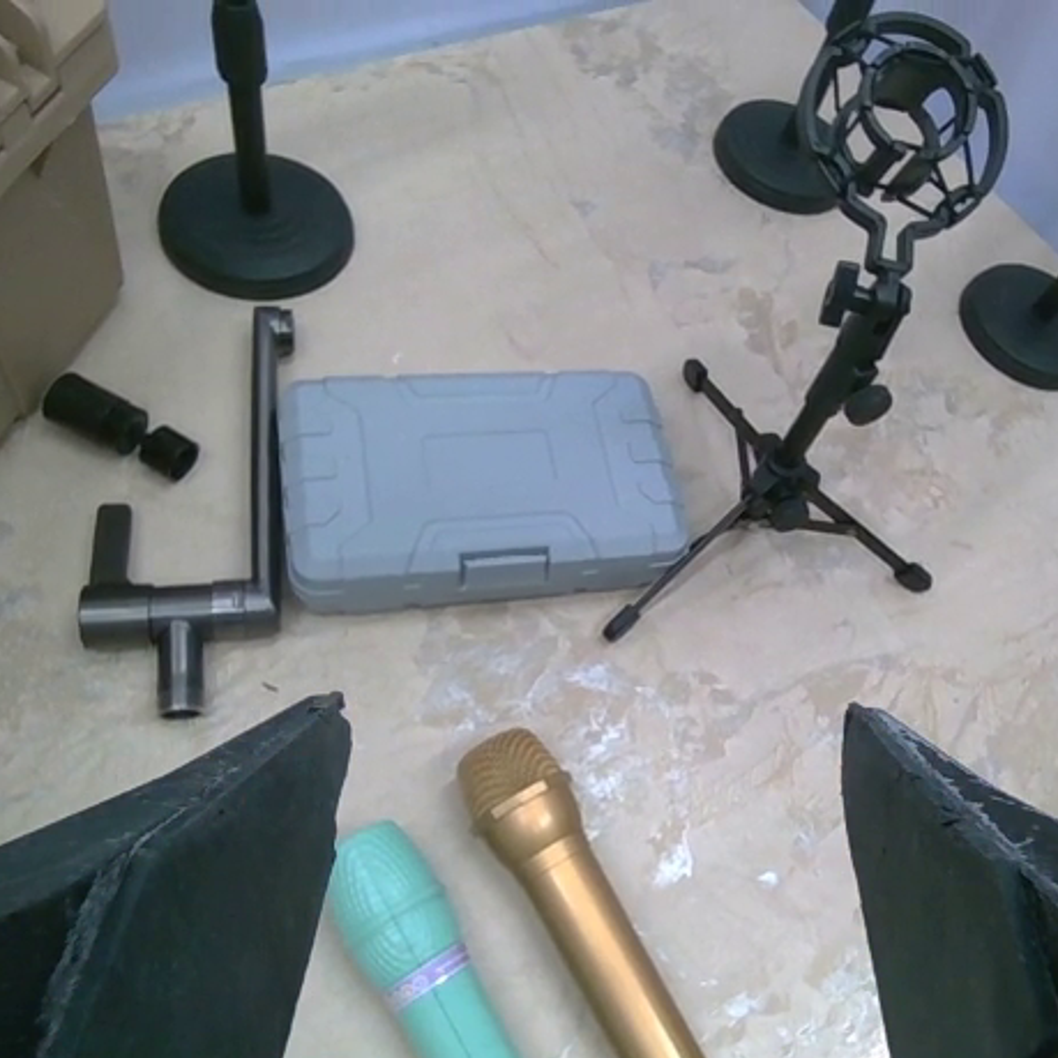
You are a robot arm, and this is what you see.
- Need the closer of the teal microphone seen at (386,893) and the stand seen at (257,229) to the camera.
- Should be the teal microphone.
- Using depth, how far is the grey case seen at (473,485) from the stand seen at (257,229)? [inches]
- Somewhere around 8.9 inches.
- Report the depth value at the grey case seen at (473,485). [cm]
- Around 49.0 centimeters.
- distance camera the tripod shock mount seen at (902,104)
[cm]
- 41.9 centimeters from the camera.
